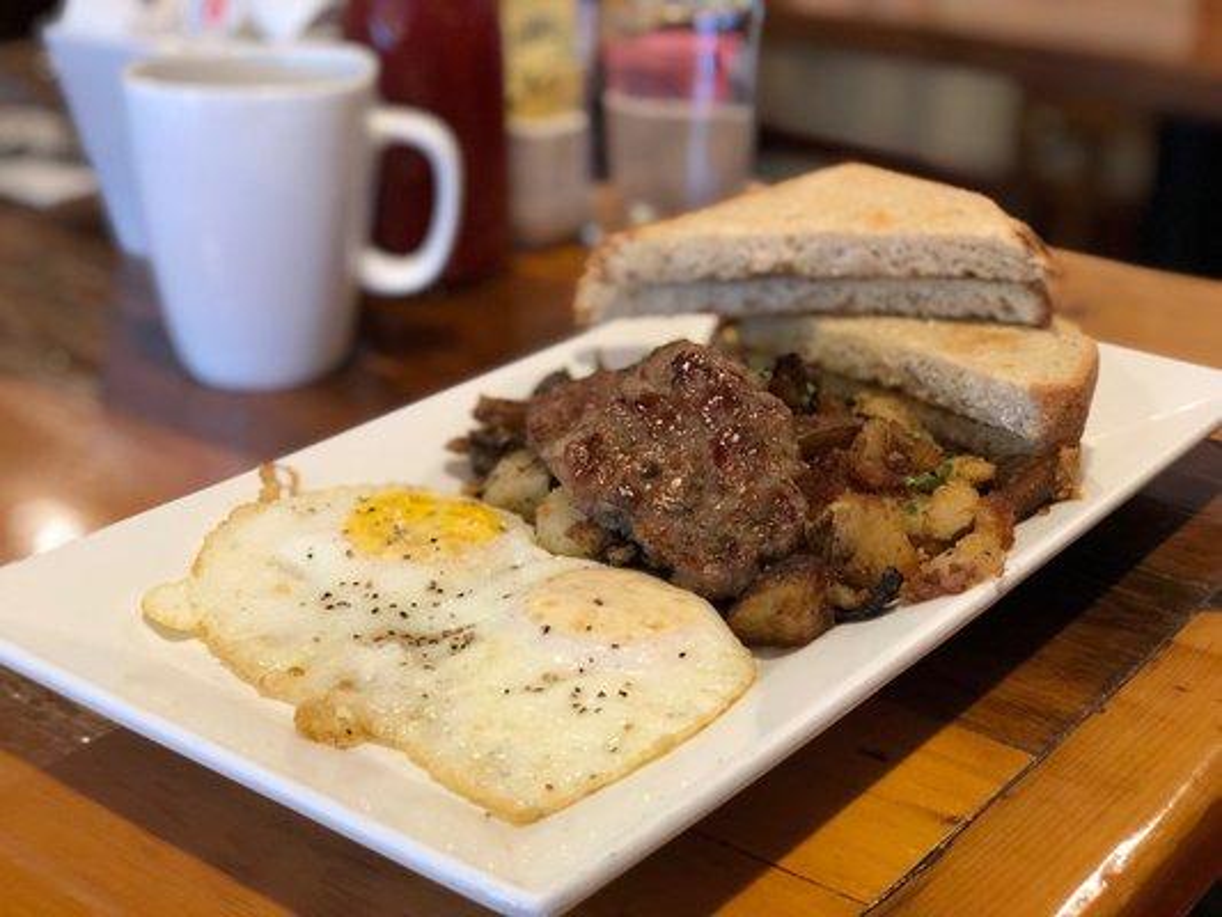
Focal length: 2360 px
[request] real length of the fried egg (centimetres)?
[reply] 13.0
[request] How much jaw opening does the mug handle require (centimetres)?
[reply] 3.5
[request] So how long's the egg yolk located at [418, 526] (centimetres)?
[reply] 3.8
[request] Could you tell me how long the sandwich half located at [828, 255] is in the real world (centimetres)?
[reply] 13.5
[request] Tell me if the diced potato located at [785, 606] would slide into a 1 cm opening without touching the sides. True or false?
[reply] False.
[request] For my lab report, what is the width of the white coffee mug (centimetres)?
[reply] 10.2
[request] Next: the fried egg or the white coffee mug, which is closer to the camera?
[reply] fried egg
